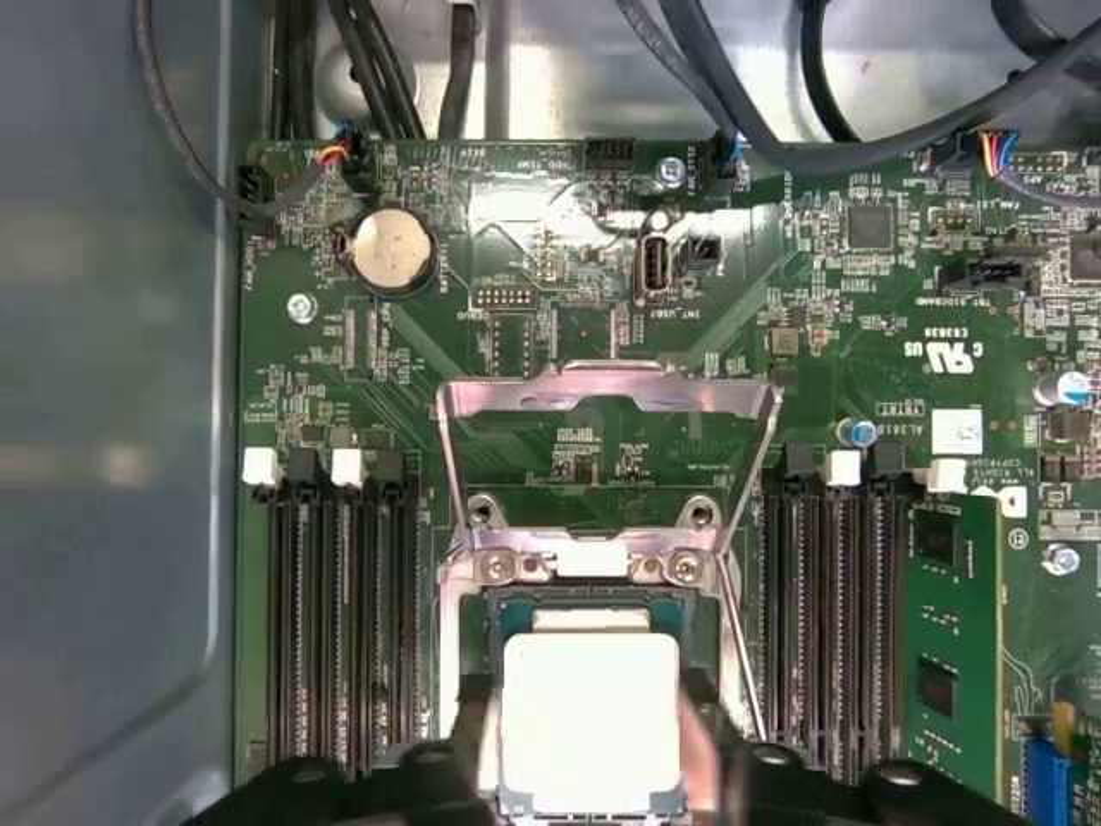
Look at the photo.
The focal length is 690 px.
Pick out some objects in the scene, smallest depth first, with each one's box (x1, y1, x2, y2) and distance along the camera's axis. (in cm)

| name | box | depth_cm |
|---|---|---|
| black cable | [616, 0, 736, 136] | 12.5 |
| black cable | [661, 0, 1101, 176] | 12.5 |
| black cable | [996, 169, 1101, 210] | 15.9 |
| green motherboard | [236, 139, 1101, 811] | 16.2 |
| black USB port | [638, 234, 671, 296] | 16.3 |
| blue connector | [1024, 738, 1073, 826] | 16.5 |
| cylindrical capacitor | [1034, 372, 1089, 406] | 16.7 |
| metal CPU socket bracket | [437, 361, 783, 738] | 16.9 |
| black RAM slot | [342, 492, 377, 774] | 17.0 |
| black RAM slot | [279, 501, 299, 759] | 17.1 |
| black RAM slot | [385, 480, 418, 743] | 17.1 |
| cylindrical capacitor | [836, 418, 877, 449] | 17.3 |
| black cable | [800, 0, 860, 143] | 18.1 |
| black cable | [351, 0, 427, 139] | 18.6 |
| black cable | [329, 0, 401, 139] | 18.6 |
| black cable | [287, 0, 317, 139] | 18.9 |
| black cable | [268, 0, 292, 139] | 19.0 |
| black cable | [439, 5, 478, 139] | 19.1 |

